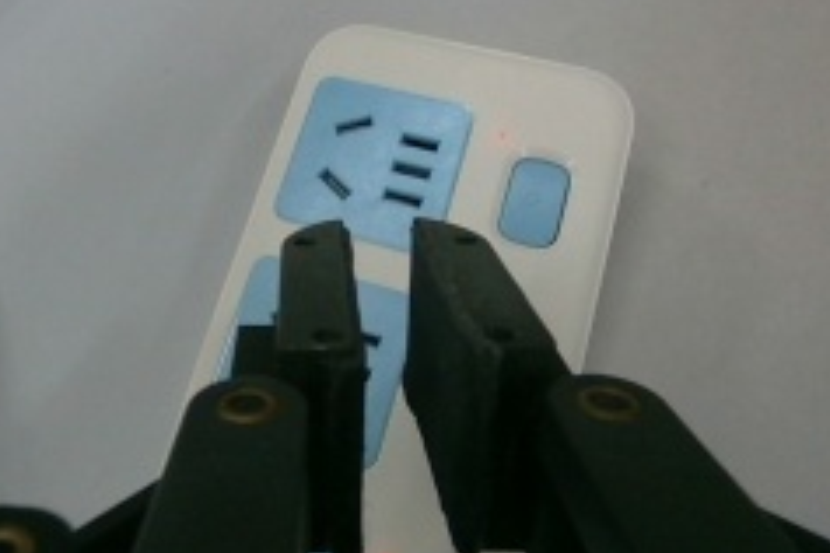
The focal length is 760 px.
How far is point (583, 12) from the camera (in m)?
0.198
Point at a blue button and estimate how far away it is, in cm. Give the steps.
Location: (537, 190)
Opposite edges: (524, 244), (544, 162)
Apparent size = √((544 − 524)² + (244 − 162)²) = 84 px
Real size ≈ 1.8 cm
Depth = focal length × real size / apparent size = 760 × 1.8 / 84 = 16.3 cm
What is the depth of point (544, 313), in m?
0.147
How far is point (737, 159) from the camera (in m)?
0.180
